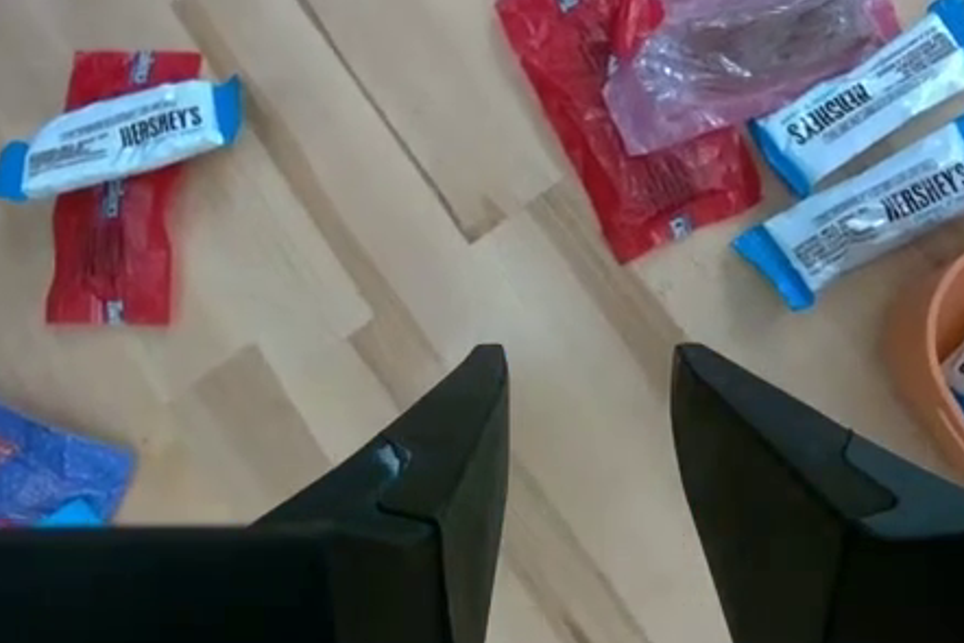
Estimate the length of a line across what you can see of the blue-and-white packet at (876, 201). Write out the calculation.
Physical span: about 2.7 cm
Edges: (862, 174), (900, 245)
Apparent span = sqrt((900 - 862)^2 + (245 - 174)^2) = 81 px
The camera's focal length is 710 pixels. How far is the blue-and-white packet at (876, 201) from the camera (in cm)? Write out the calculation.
Distance from the camera = focal length * physical span / apparent span = 710 * 2.7 / 81 = 23.7 cm
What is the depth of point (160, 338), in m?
0.270
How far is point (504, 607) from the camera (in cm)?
24.7
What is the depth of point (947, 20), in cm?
24.4
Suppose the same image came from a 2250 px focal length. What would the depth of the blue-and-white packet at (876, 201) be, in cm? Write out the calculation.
Distance from the camera = focal length * physical span / apparent span = 2250 * 2.7 / 81 = 75.0 cm
